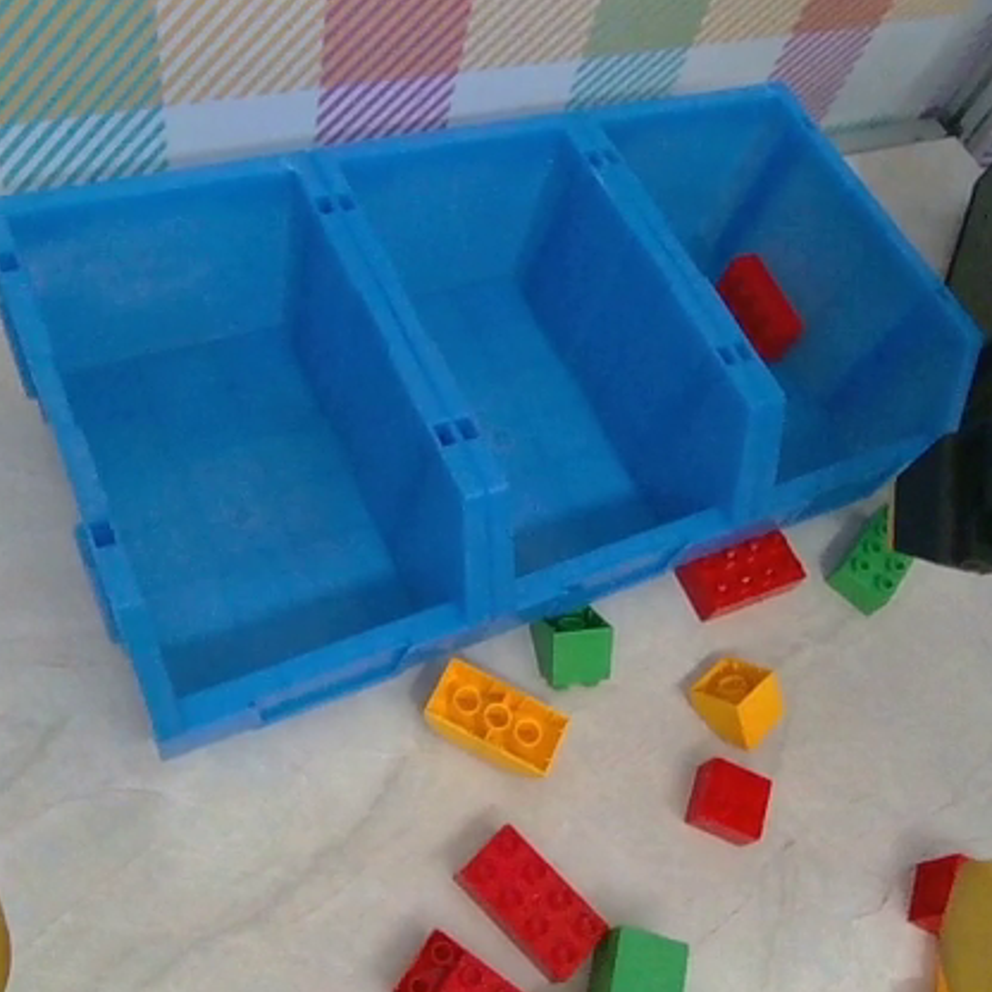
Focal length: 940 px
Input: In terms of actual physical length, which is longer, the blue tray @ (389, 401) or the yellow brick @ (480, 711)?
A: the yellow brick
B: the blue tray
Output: B
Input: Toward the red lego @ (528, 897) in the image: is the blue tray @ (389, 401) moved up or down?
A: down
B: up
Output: A
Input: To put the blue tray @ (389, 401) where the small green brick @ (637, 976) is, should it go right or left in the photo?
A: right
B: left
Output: A
